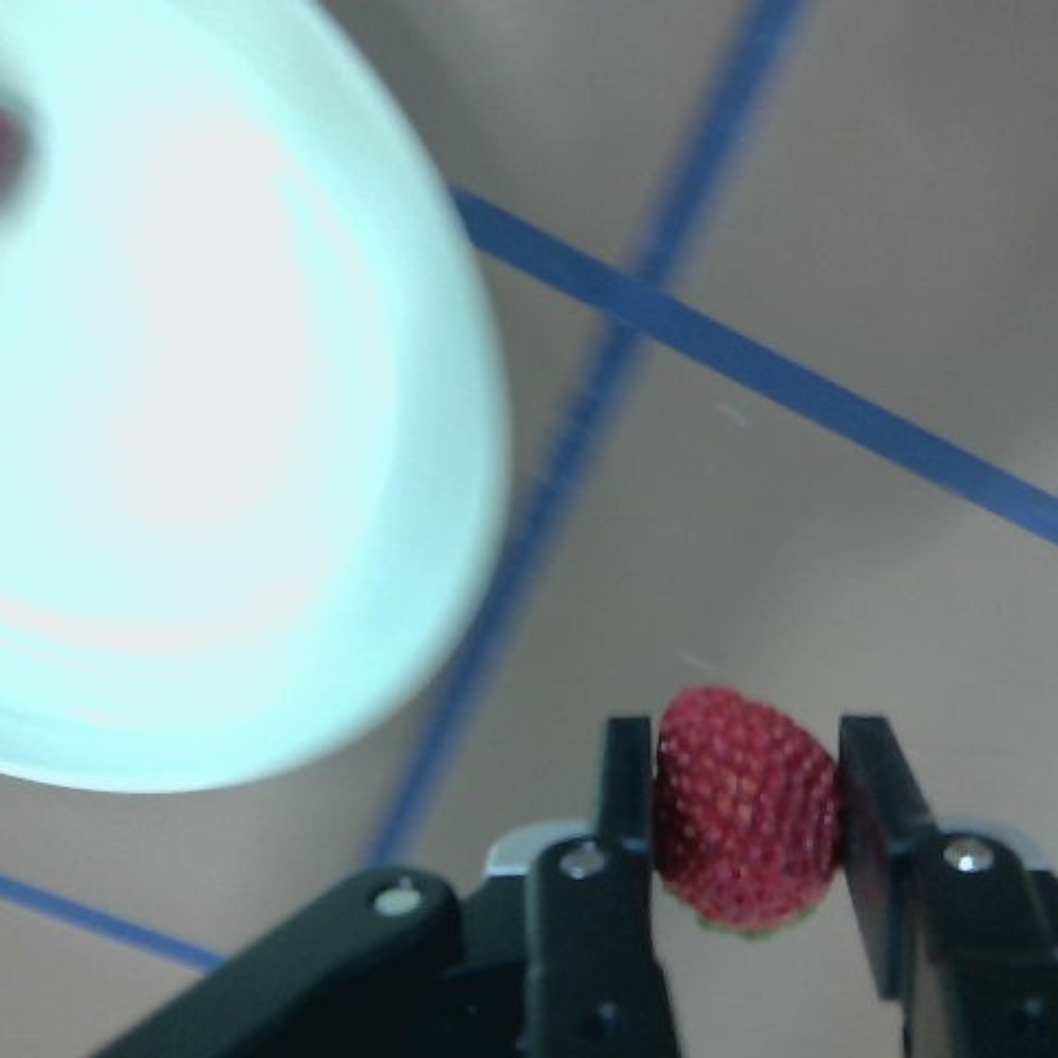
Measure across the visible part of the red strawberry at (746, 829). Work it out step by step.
Physical size ~ 3.1 cm
Opposite edges: (741, 930), (753, 702)
Size in the image = sqrt((753 - 741)**2 + (930 - 702)**2) = 228 px
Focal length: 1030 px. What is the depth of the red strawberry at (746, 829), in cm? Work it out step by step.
Distance from the camera = focal length * physical size / size in the image = 1030 * 3.1 / 228 = 14.0 cm
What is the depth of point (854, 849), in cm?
14.2
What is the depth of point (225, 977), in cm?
9.3
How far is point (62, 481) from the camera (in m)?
0.22
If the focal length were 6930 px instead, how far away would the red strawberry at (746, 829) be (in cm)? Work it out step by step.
Distance from the camera = focal length * physical size / size in the image = 6930 * 3.1 / 228 = 94.2 cm
